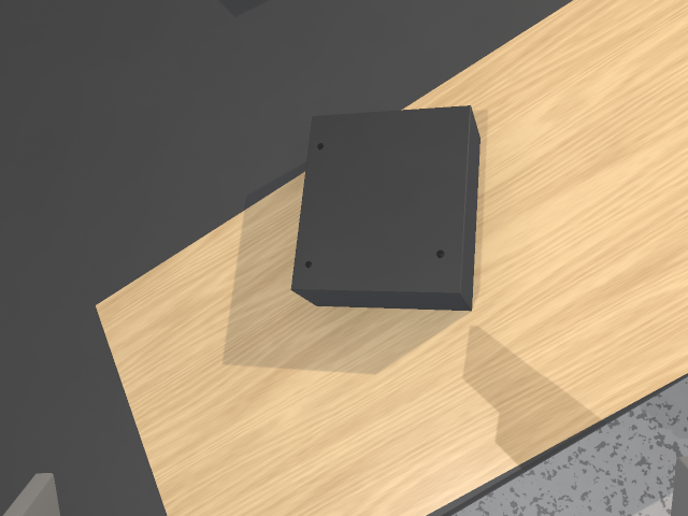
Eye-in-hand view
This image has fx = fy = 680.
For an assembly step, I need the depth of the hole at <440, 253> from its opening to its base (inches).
approx. 0.3 inches
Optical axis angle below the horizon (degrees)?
approx. 65 degrees
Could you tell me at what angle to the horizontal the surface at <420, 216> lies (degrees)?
approx. 0 degrees
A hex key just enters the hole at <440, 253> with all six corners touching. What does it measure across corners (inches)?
approx. 0.2 inches
